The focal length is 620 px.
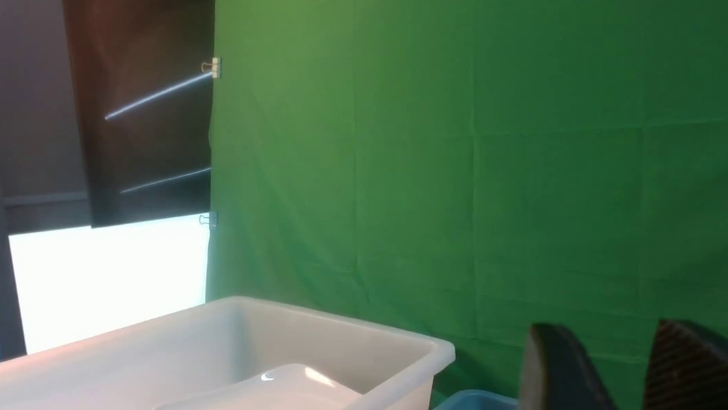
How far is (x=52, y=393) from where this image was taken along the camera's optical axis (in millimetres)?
748

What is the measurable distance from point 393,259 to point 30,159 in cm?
148.1

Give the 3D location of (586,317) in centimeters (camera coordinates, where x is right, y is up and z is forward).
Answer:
(25.3, -12.7, 69.5)

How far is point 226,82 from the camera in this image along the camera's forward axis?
1038mm

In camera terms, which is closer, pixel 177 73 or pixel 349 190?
pixel 349 190

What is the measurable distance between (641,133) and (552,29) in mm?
158

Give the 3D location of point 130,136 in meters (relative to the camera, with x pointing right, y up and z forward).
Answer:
(-0.408, 0.120, 1.104)

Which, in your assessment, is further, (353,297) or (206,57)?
(206,57)

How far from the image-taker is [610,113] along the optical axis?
67.1 cm

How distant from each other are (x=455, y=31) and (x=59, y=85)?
1.590 metres

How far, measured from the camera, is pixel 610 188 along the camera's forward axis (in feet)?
2.212

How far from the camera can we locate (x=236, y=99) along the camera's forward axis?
40.39 inches

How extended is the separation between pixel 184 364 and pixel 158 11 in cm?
60.5

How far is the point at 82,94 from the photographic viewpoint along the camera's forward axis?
106.0 cm

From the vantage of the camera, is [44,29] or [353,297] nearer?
[353,297]

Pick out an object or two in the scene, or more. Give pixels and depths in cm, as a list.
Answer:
- green backdrop [483,153]: 76.4 cm

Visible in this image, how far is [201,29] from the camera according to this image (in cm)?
107.2

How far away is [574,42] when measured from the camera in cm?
69.2
